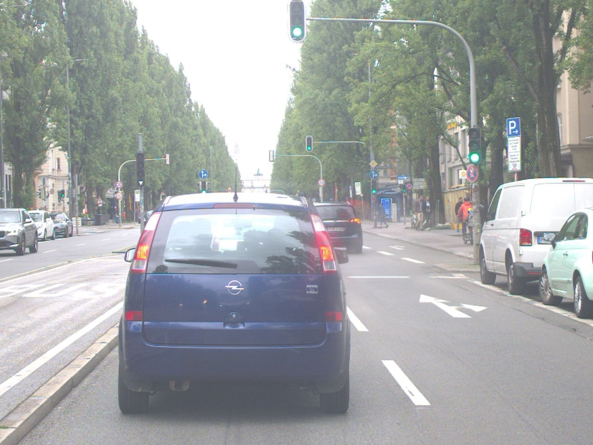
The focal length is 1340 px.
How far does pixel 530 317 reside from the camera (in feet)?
60.1

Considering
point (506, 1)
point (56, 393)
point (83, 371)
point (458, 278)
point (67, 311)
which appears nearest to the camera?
point (56, 393)

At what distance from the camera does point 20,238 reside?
45.8 metres

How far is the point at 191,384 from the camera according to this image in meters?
8.98

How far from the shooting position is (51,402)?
9.71m

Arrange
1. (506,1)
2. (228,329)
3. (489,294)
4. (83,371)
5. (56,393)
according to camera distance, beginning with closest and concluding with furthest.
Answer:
(228,329) < (56,393) < (83,371) < (489,294) < (506,1)

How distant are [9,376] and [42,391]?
971 mm

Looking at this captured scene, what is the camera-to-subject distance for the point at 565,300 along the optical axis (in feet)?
66.2

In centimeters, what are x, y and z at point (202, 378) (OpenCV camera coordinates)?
(-60, 100, 862)

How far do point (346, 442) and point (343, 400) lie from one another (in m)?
0.49

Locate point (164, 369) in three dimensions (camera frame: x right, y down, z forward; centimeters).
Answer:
(-88, 98, 895)

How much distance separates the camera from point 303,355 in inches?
355

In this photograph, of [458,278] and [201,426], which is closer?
[201,426]

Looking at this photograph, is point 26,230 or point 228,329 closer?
point 228,329

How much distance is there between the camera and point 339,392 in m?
9.17

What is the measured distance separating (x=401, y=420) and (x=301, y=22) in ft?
74.8

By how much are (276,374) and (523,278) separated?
14450mm

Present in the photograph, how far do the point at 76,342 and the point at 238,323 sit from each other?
16.9ft

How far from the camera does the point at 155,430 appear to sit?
901cm

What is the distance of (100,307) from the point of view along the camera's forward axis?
60.2ft

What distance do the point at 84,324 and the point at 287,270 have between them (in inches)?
278

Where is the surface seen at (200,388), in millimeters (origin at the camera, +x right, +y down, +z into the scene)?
(-636, 1100, 8933)

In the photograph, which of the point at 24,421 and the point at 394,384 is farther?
the point at 394,384
